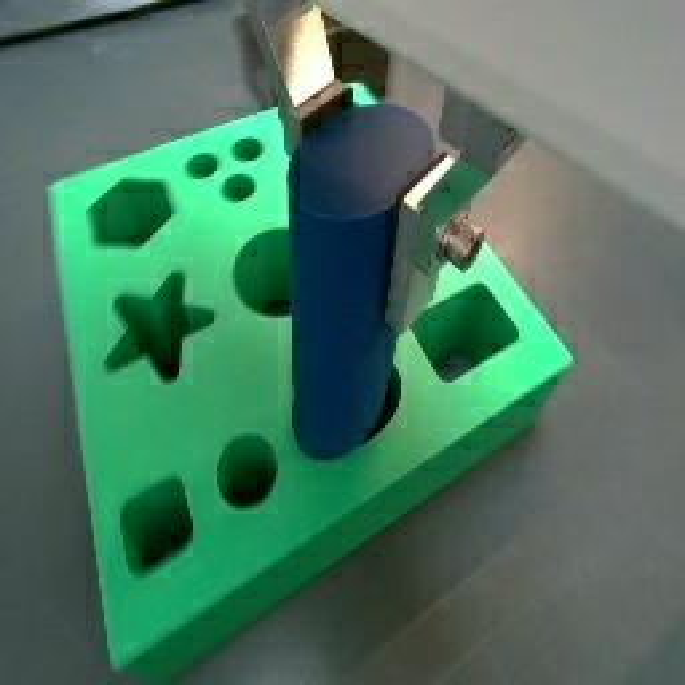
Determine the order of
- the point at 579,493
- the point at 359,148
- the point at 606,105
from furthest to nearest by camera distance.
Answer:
the point at 579,493 > the point at 359,148 > the point at 606,105

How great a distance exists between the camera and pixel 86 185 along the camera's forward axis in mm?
265

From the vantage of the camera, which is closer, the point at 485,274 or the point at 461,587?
the point at 461,587

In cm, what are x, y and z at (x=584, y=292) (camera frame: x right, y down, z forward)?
(18.1, -2.8, 30.1)

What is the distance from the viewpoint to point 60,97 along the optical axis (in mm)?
401

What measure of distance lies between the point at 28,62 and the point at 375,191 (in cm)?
48.9

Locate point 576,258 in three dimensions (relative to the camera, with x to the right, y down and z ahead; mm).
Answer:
(184, -50, 316)

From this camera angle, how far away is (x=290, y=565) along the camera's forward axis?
0.582 feet

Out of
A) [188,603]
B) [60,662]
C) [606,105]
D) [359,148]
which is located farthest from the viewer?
[60,662]

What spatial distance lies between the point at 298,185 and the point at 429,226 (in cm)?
3.7

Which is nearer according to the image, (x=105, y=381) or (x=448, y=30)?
(x=448, y=30)

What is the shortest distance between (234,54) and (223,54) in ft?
0.037

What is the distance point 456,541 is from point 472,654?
39 millimetres

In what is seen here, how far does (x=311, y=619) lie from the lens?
20.0 centimetres

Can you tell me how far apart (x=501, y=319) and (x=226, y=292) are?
151mm

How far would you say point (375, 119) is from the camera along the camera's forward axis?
13.2 centimetres

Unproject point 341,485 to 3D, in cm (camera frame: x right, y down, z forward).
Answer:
(0.3, 4.5, 18.0)

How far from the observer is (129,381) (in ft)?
0.659

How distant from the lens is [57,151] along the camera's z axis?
14.29 inches

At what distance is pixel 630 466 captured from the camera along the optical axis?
0.240 metres

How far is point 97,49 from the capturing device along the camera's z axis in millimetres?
445

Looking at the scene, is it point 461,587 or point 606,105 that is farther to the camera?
point 461,587

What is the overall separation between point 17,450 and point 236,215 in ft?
0.527
